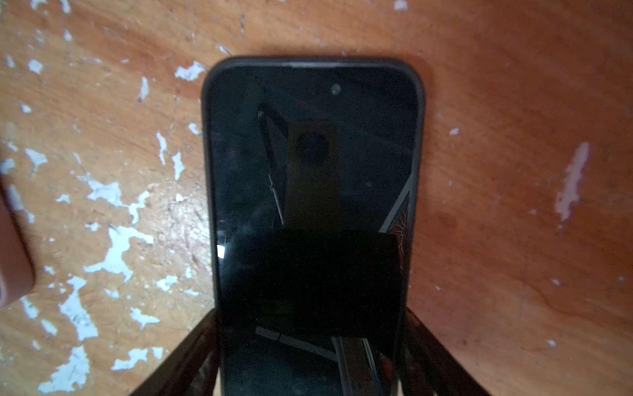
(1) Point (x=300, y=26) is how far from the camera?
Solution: ~8 cm
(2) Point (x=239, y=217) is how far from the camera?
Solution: ~9 cm
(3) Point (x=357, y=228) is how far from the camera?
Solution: ~9 cm
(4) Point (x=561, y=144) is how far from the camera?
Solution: ~8 cm
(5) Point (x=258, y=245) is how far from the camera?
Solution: ~9 cm
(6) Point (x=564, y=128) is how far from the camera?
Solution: ~8 cm
